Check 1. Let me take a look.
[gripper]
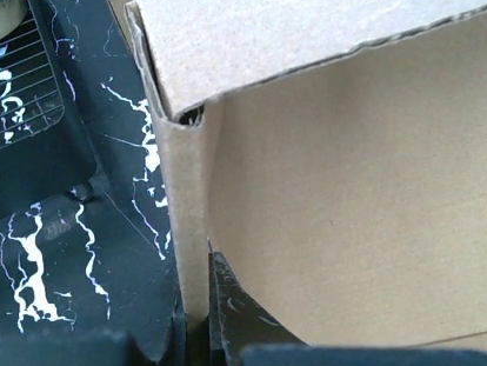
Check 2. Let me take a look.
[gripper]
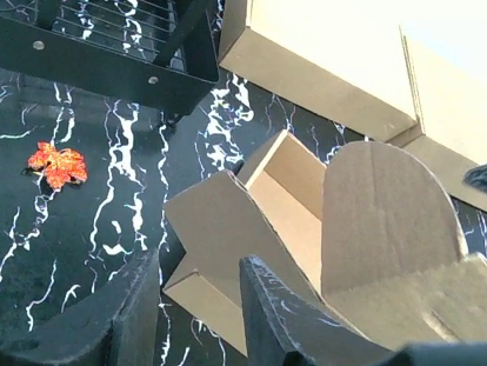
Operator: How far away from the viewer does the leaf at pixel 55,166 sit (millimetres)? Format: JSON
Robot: {"answer_mm": 359}
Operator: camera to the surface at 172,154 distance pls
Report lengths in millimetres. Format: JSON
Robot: {"answer_mm": 438}
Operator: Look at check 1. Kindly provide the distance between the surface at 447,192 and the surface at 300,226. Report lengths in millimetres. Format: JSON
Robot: {"answer_mm": 58}
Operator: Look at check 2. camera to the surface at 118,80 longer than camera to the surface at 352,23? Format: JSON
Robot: {"answer": false}
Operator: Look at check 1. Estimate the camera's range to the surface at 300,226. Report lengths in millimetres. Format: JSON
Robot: {"answer_mm": 173}
